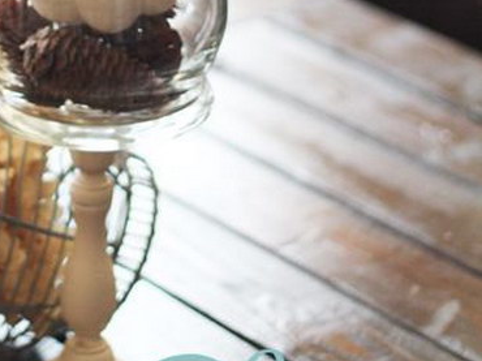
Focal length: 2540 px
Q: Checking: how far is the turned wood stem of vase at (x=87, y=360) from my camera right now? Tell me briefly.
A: Close to 4.7 feet.
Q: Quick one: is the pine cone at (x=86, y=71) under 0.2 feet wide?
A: yes
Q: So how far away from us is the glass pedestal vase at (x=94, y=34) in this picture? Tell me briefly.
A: That's 4.4 feet.
